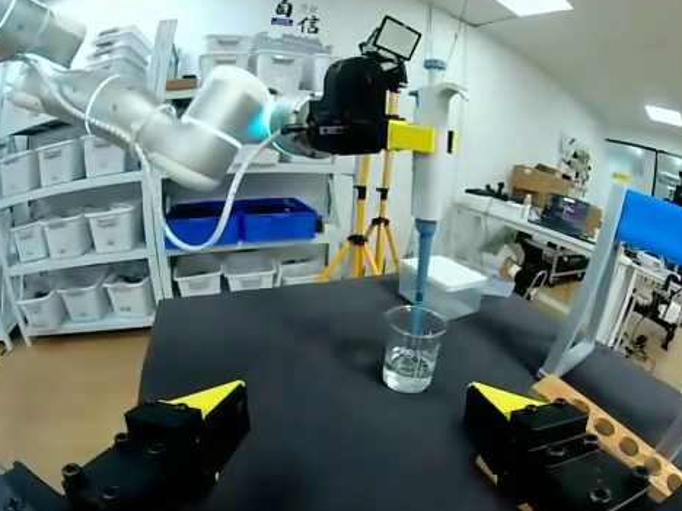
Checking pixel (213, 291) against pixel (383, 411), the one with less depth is pixel (383, 411).
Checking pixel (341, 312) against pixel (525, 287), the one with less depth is pixel (341, 312).
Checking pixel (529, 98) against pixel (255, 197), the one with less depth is pixel (255, 197).
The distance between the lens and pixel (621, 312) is 1.24 meters.
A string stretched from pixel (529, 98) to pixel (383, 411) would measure 3.90 meters.
